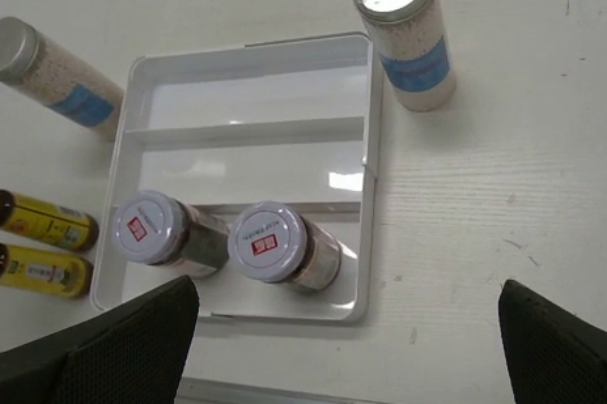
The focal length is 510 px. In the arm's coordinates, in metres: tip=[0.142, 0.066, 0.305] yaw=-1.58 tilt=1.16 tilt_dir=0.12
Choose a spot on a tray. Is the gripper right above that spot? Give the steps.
Tray: at (234, 128)
Spot straight below the gripper: (461, 343)
Offset right in the picture ≈ -0.214 m
Offset up in the picture ≈ 0.211 m
Picture right, in the arm's axes = (cos(yaw), sin(yaw)) = (cos(-1.58), sin(-1.58)) = (-0.009, -1.000)
Picture up, in the arm's axes = (-sin(yaw), cos(yaw)) = (1.000, -0.009)
Move = offset right × picture right + offset up × picture up = -0.214 × (-0.009, -1.000) + 0.211 × (1.000, -0.009) = (0.213, 0.212) m
Target = tip + move = (0.142, 0.066) + (0.213, 0.212) = (0.355, 0.278) m
Length of the move = √(0.213² + 0.212²) = 0.301 m
Lined up (within 0.02 m)? 0.301 ≥ 0.02, so no
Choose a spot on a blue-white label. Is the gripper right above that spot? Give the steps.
Blue-white label: at (421, 73)
Spot straight below the gripper: (461, 343)
Offset right in the picture ≈ -0.016 m
Offset up in the picture ≈ 0.216 m
Picture right, in the arm's axes = (cos(yaw), sin(yaw)) = (cos(-1.58), sin(-1.58)) = (-0.009, -1.000)
Picture up, in the arm's axes = (-sin(yaw), cos(yaw)) = (1.000, -0.009)
Move = offset right × picture right + offset up × picture up = -0.016 × (-0.009, -1.000) + 0.216 × (1.000, -0.009) = (0.216, 0.014) m
Target = tip + move = (0.142, 0.066) + (0.216, 0.014) = (0.358, 0.080) m
Length of the move = √(0.216² + 0.014²) = 0.216 m
Lined up (within 0.02 m)? 0.216 ≥ 0.02, so no
